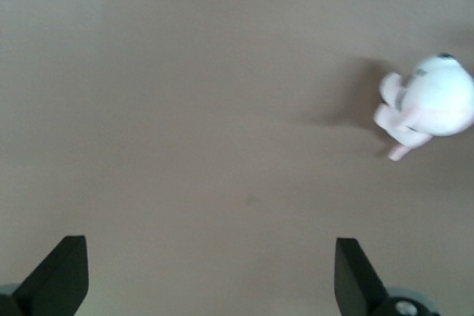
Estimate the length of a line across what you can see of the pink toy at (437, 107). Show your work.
Physical size ≈ 10.4 cm
Edges: (419, 65), (449, 133)
Size in pixels = √((449 - 419)² + (133 - 65)²) = 74 px
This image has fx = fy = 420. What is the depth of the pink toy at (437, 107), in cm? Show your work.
Depth = focal length · physical size / size in pixels = 420 · 10.4 / 74 = 59.0 cm
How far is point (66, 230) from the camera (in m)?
0.687
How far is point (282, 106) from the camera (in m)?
0.698
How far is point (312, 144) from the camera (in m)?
0.712
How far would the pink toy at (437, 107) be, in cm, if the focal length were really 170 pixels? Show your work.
Depth = focal length · physical size / size in pixels = 170 · 10.4 / 74 = 23.9 cm
